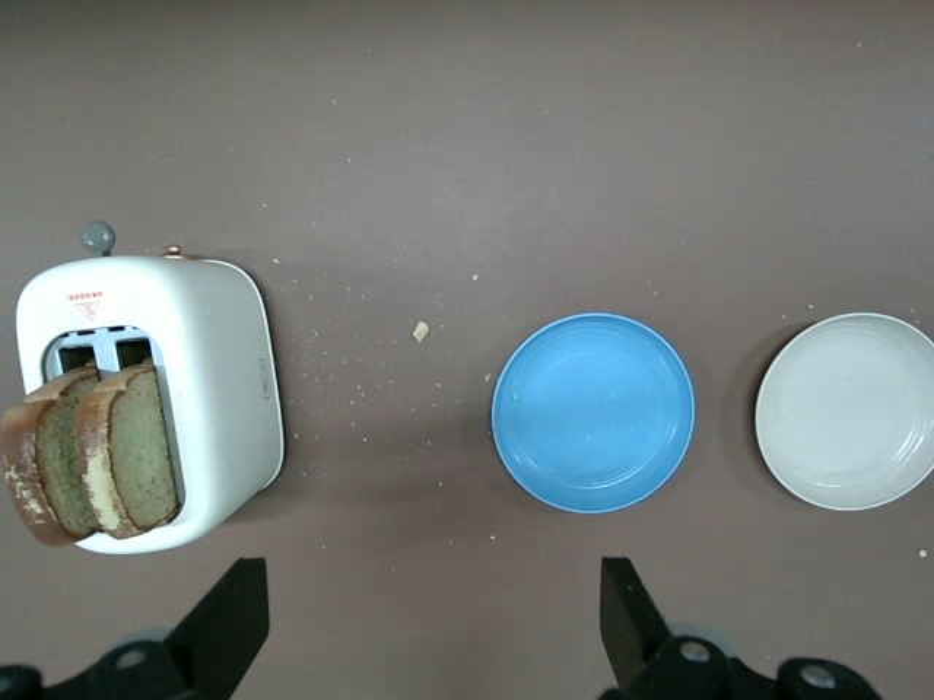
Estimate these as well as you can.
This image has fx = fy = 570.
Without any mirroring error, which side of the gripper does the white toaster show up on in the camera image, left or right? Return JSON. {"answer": "left"}
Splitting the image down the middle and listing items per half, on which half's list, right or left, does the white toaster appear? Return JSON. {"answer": "left"}
